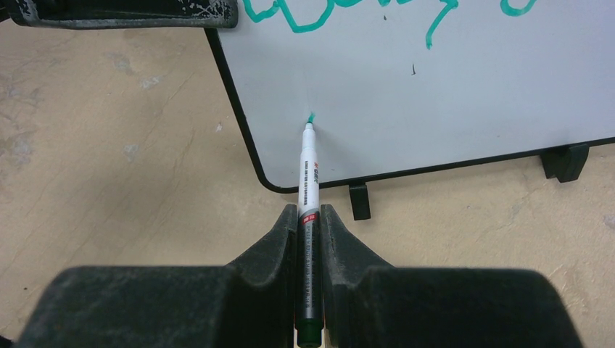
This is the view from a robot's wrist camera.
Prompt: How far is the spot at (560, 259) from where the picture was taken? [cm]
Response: 23.8 centimeters

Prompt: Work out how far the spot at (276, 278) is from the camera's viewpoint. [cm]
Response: 6.6 centimeters

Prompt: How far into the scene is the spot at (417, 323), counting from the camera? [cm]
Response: 3.2 centimeters

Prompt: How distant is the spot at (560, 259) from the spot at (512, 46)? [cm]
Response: 16.9 centimeters

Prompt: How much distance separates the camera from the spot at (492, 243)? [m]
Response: 0.244 meters

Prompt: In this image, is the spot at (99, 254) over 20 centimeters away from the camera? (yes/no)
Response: yes

